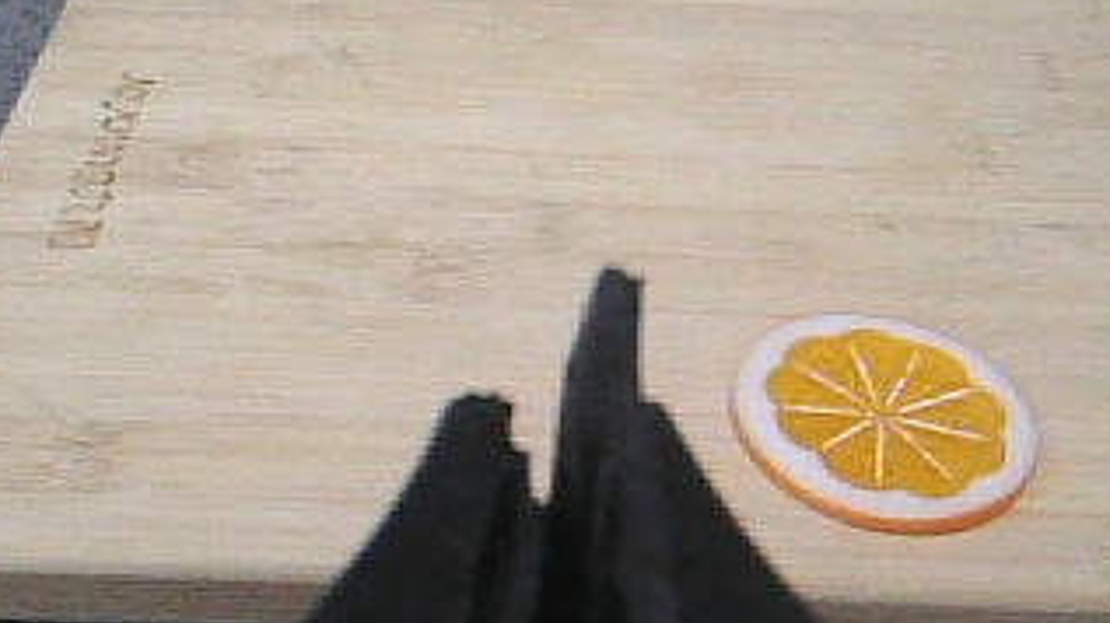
What is the depth value of the orange slice? Round it. -> 0.33 meters
What does the orange slice measure across? Round it. -> 0.06 meters
